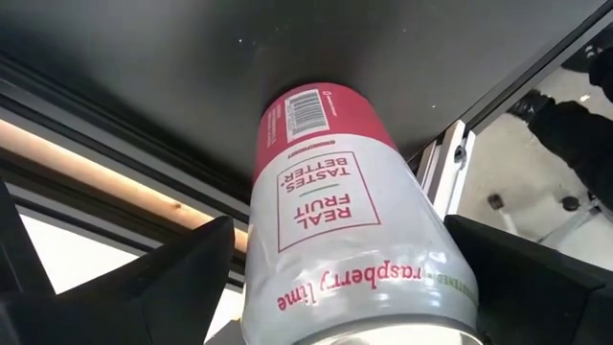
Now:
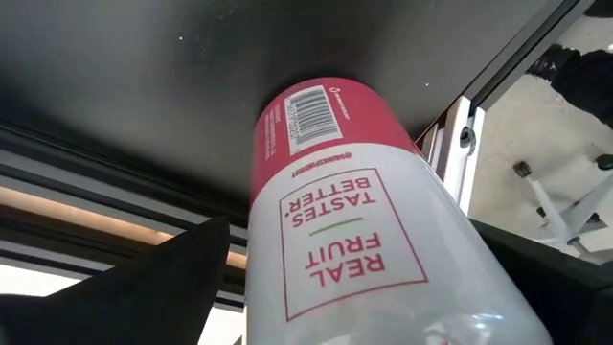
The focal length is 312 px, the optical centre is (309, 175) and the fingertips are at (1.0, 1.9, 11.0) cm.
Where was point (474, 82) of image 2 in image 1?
[471, 109]
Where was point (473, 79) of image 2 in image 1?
[469, 107]
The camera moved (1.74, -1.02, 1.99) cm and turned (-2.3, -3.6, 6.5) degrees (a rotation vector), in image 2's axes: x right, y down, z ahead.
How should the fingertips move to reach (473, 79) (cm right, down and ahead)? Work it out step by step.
Same point in image 1: (469, 107)
Lens distortion: small, but the point shifts too little to triangulate reliably
Depth ≈ 13.7 cm
Right of the camera = (x - centre x) · depth / focal length = (473 - 309) · 13.7 / 312 = 7.2 cm
Down from the camera = (y - centre y) · depth / focal length = (79 - 175) · 13.7 / 312 = -4.2 cm
Offset = (right, down, depth) - fingertips = (7.2, -4.2, 13.7) - (1.0, 1.9, 11.0) = (6.2, -6.1, 2.7) cm
Between the fingers? no
